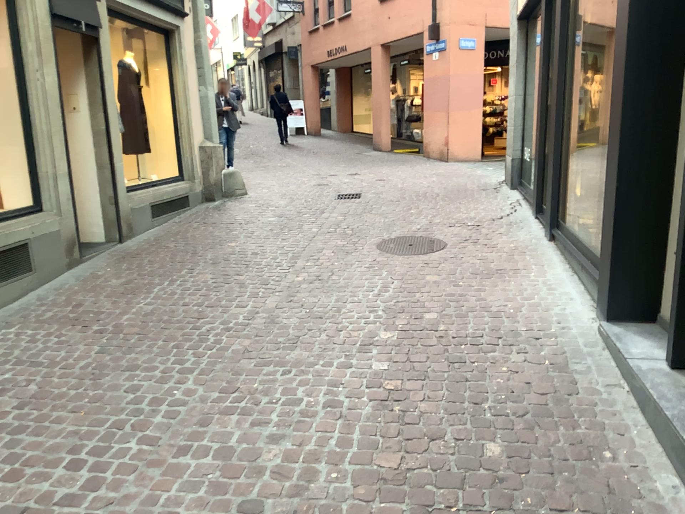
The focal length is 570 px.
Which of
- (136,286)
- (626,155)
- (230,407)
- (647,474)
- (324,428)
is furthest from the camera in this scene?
(136,286)

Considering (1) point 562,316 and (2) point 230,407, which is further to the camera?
(1) point 562,316

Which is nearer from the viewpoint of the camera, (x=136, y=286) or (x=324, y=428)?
(x=324, y=428)

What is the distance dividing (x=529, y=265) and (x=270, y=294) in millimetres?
2168

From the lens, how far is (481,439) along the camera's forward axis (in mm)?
2523

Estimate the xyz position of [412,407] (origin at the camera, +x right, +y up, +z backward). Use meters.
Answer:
(0.37, -0.74, -2.81)

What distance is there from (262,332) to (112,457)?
1.44 meters

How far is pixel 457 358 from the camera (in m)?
3.26

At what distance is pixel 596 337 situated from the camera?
133 inches

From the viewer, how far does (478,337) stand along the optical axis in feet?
11.5

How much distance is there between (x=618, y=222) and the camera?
3262 mm

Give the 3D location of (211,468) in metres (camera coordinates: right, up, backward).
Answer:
(-0.54, -0.91, -2.44)

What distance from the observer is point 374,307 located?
4.12 metres

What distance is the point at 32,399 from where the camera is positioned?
305cm

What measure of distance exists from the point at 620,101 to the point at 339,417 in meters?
2.30

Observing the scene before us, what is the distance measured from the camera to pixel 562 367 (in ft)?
10.1

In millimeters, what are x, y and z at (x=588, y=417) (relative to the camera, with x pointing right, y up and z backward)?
(1165, -741, -2621)

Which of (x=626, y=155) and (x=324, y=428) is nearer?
(x=324, y=428)

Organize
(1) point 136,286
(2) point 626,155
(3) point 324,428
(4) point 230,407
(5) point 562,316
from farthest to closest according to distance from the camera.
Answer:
1. (1) point 136,286
2. (5) point 562,316
3. (2) point 626,155
4. (4) point 230,407
5. (3) point 324,428

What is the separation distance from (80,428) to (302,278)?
2.40 metres

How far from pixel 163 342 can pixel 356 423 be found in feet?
5.28

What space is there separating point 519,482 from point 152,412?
1795 millimetres

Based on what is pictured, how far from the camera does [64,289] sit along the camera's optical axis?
16.2 ft
